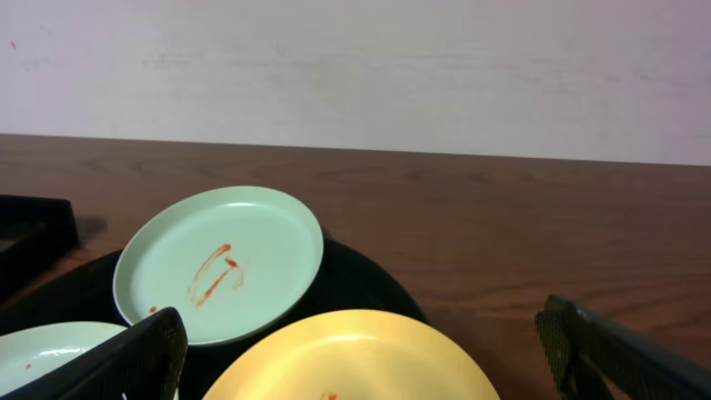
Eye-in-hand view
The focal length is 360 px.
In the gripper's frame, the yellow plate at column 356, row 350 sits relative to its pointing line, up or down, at 135 mm down.
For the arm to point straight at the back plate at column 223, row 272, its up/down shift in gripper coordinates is 127 mm down.
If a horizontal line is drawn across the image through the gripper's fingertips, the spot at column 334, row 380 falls below it.
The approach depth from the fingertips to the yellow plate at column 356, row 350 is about 118 mm.
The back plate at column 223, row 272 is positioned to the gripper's left.
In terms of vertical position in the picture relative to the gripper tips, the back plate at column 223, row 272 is further up.
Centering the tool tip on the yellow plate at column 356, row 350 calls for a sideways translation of 2 mm right.
